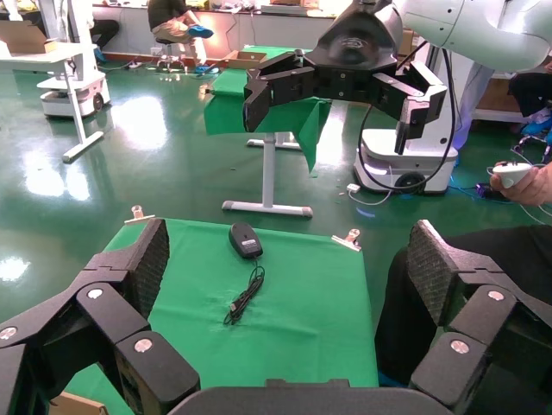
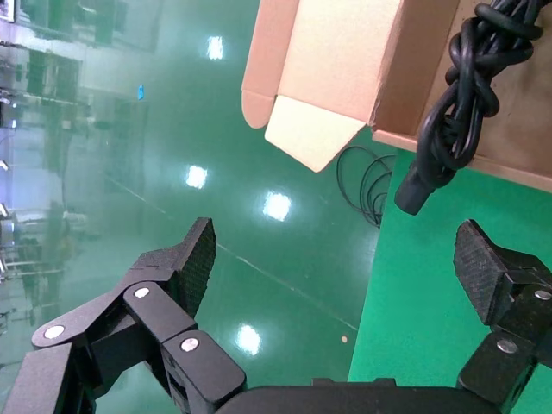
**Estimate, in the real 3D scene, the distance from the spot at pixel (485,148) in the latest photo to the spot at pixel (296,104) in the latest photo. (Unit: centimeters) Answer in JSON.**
{"value_cm": 14.9}

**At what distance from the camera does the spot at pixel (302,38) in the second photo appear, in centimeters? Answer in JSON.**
{"value_cm": 31.1}

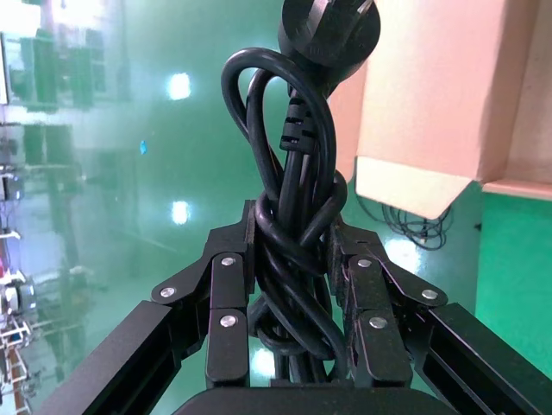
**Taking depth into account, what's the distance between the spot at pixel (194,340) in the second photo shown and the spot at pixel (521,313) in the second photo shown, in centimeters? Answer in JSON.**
{"value_cm": 8.1}

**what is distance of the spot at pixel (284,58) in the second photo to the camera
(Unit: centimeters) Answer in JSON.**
{"value_cm": 33.5}

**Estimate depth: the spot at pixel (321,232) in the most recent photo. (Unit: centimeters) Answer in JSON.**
{"value_cm": 14.5}

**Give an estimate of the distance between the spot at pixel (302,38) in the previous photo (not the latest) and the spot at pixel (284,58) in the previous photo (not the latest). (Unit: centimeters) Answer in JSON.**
{"value_cm": 2.9}

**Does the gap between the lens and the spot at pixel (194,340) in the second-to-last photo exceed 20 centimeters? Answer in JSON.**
{"value": false}

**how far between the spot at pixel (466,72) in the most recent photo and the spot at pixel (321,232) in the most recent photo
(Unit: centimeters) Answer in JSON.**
{"value_cm": 24.8}

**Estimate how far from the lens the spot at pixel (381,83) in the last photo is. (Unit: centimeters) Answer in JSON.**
{"value_cm": 39.4}

